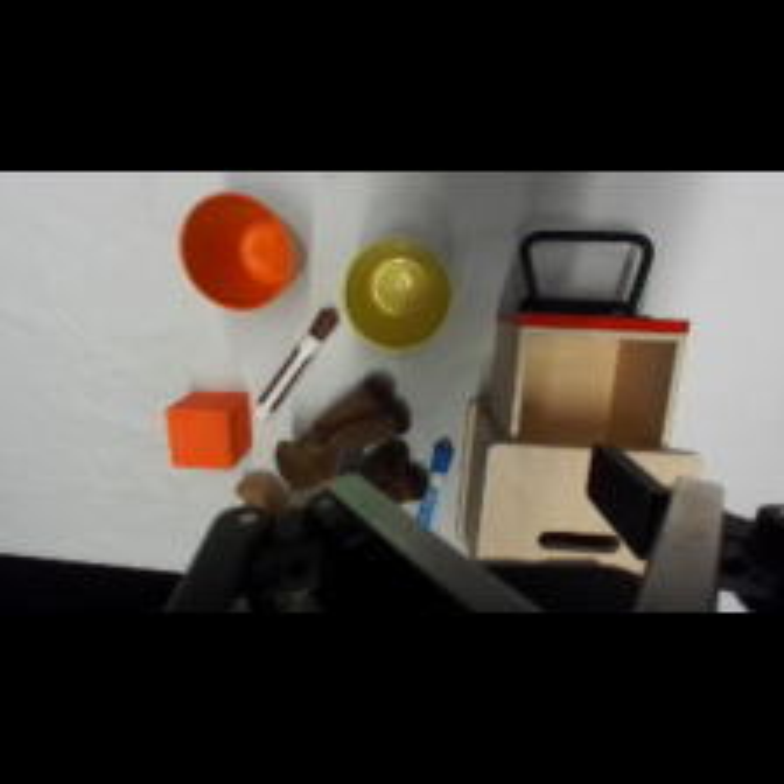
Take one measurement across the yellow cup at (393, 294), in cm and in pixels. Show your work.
Physical size ≈ 8.7 cm
Edge pixels: (344, 294), (449, 294)
Size in the image = 449 - 344 = 105 px
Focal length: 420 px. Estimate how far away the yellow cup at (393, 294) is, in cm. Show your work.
Distance from the camera = focal length · physical size / size in the image = 420 · 8.7 / 105 = 34.8 cm
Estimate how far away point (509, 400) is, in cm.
32.1
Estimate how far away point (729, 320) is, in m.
0.374
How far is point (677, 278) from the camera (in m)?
0.365
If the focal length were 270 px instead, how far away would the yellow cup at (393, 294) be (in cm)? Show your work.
Distance from the camera = focal length · physical size / size in the image = 270 · 8.7 / 105 = 22.4 cm
